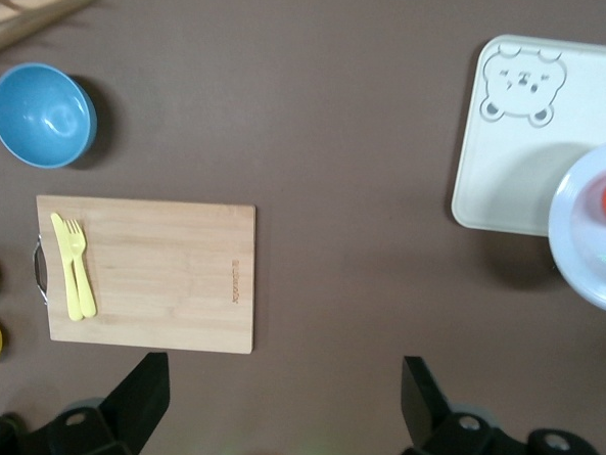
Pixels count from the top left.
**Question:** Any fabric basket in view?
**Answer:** nope

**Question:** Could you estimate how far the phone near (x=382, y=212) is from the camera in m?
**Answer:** not in frame

**Question:** Estimate depth: the plate near (x=594, y=224). (Unit: m)
**Answer:** roughly 0.568m

